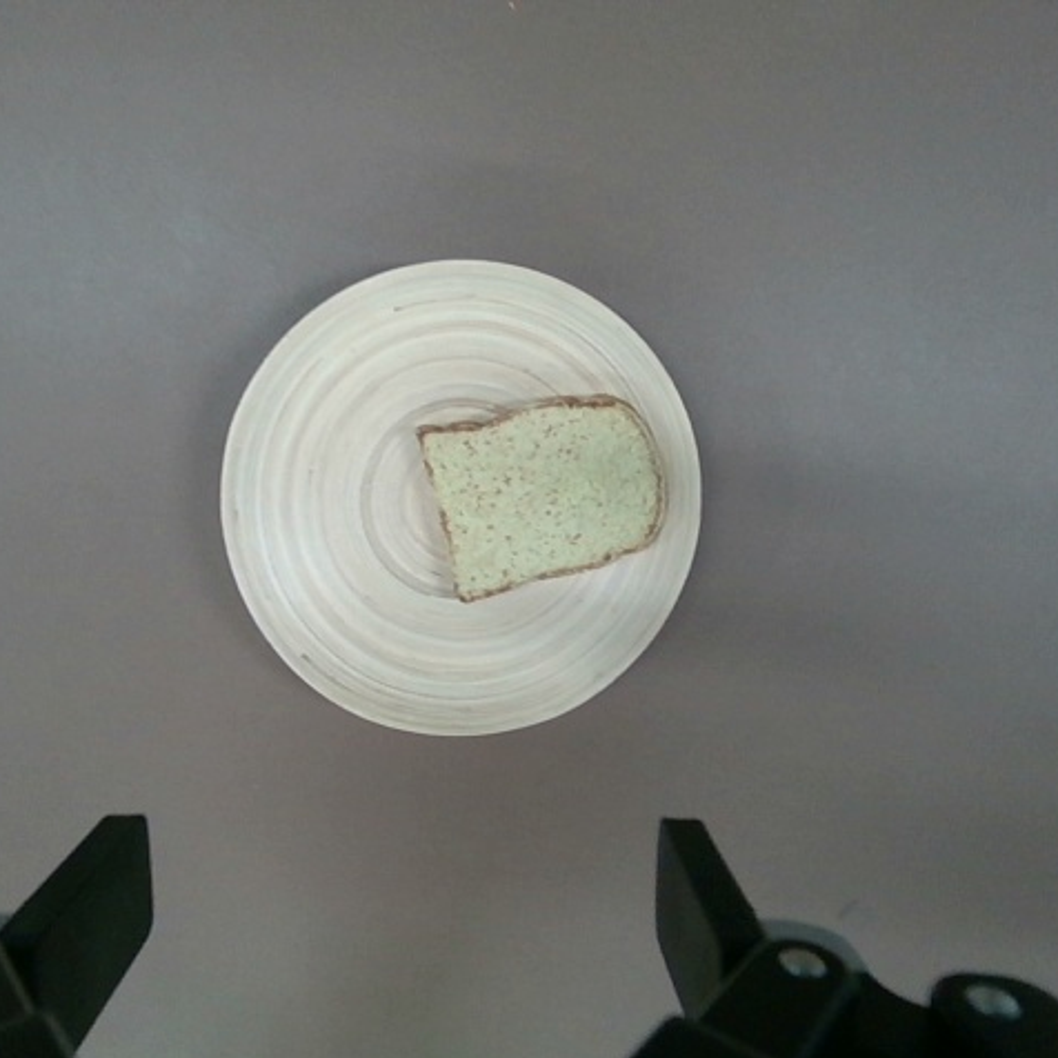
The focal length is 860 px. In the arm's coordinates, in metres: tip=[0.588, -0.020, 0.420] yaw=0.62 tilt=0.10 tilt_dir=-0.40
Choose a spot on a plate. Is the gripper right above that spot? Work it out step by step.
Plate: pixel (334, 543)
Where the gripper would land: (410, 532)
Error right in the picture ≈ -0.049 m
Error up in the picture ≈ -0.005 m
Picture right, in the arm's axes = (cos(yaw), sin(yaw)) = (cos(0.62), sin(0.62)) = (0.814, 0.581)
Picture up, in the arm's axes = (-sin(yaw), cos(yaw)) = (-0.581, 0.814)
Move = error right × picture right + error up × picture up = -0.049 × (0.814, 0.581) + (-0.005) × (-0.581, 0.814) = (-0.037, -0.033) m
Target = tip + move = (0.588, -0.020) + (-0.037, -0.033) = (0.551, -0.053) m
Length of the move = √((-0.037)² + (-0.033)²) = 0.050 m
Lined up (within 0.02 m)? 0.050 ≥ 0.02, so no
